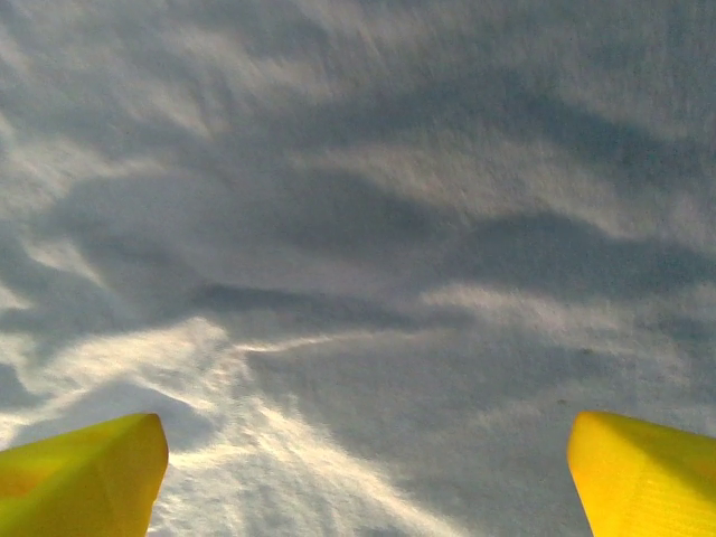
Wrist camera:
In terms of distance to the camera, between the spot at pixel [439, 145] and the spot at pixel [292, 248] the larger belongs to the spot at pixel [292, 248].
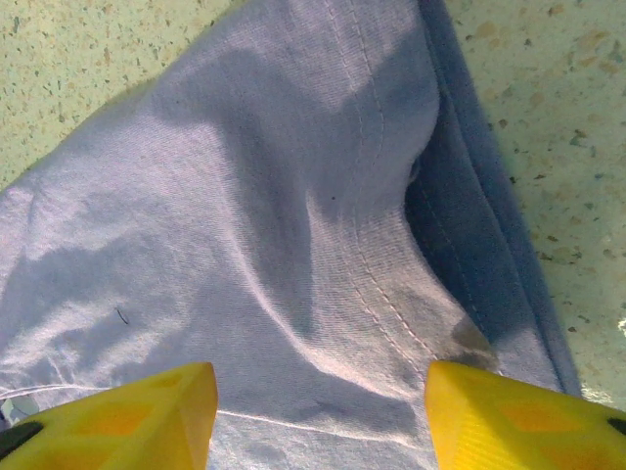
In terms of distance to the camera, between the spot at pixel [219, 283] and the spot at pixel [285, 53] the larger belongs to the spot at pixel [219, 283].
